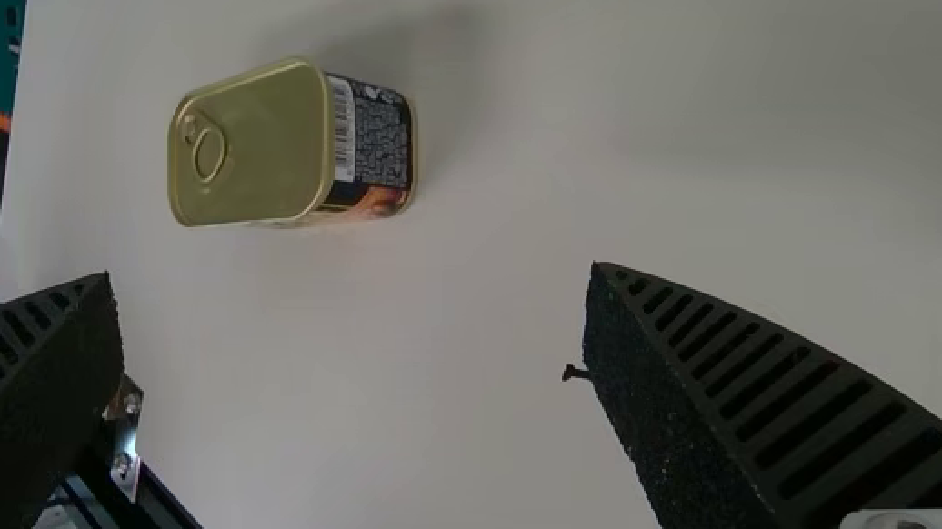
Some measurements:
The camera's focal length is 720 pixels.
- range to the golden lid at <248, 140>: 27.3 centimeters.
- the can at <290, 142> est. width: 5.9 centimeters.
